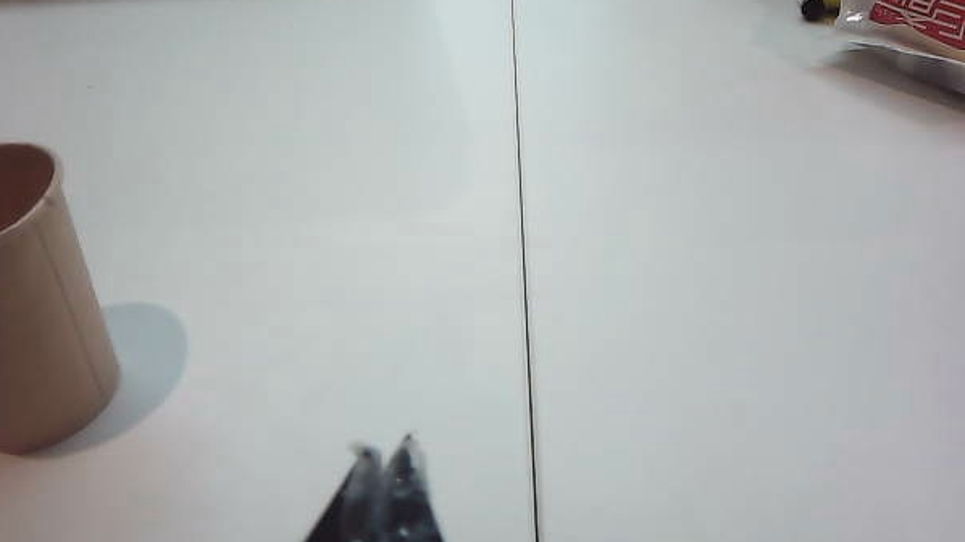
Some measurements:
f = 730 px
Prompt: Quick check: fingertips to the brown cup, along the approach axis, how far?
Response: Roughly 112 mm

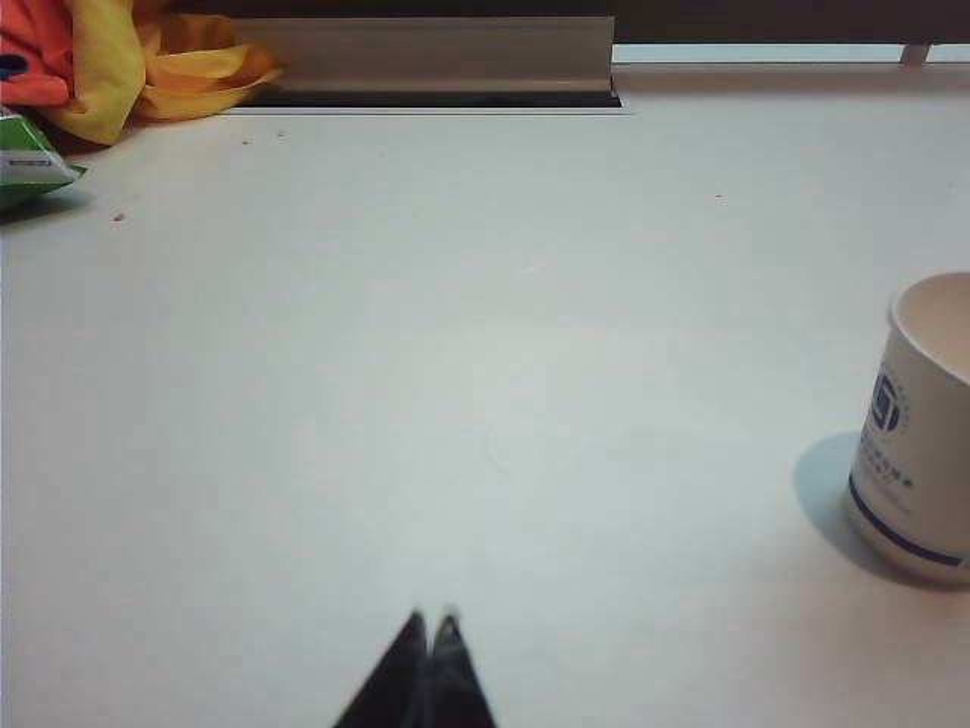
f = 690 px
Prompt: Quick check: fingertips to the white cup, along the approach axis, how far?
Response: Roughly 107 mm

